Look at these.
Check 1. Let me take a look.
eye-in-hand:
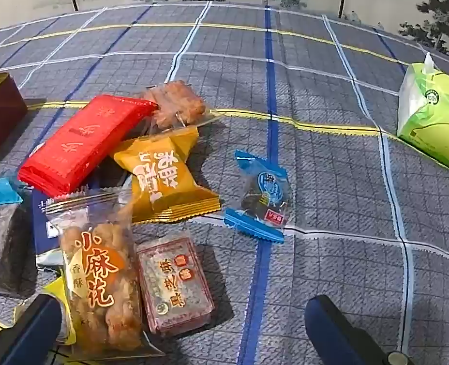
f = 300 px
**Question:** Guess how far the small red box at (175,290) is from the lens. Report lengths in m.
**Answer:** 0.138 m

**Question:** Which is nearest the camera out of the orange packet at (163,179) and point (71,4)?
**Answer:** the orange packet at (163,179)

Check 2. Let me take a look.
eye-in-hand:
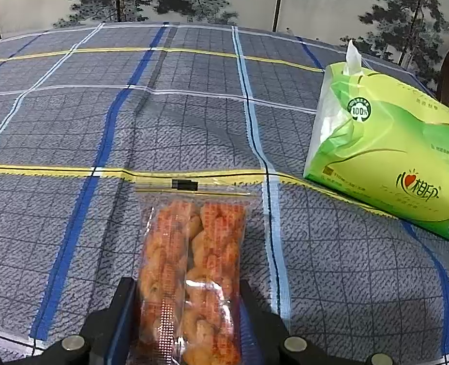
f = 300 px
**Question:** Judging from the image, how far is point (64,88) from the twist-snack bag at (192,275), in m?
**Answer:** 0.227 m

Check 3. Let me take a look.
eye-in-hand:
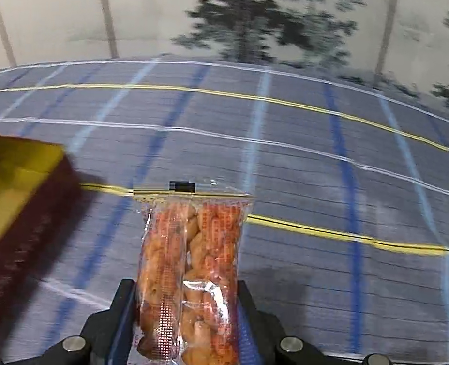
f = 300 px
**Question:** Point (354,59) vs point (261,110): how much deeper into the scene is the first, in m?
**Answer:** 0.508 m

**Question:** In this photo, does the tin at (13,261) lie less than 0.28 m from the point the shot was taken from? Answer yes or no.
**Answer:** yes

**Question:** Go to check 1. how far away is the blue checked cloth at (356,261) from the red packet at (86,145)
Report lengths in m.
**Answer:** 0.199 m

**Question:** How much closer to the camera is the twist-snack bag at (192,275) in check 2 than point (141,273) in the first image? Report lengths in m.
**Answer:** 0.042 m

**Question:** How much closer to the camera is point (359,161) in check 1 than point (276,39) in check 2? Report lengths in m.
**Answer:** 0.169 m

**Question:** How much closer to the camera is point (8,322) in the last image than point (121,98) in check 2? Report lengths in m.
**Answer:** 0.066 m

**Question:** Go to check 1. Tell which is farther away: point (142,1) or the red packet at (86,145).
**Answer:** point (142,1)

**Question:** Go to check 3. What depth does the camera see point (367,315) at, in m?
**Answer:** 0.190 m

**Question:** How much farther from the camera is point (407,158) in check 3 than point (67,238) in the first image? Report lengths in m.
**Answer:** 0.189 m

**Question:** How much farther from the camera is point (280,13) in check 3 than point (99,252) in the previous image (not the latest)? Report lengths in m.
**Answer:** 0.675 m

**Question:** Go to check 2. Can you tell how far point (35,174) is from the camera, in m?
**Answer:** 0.160 m

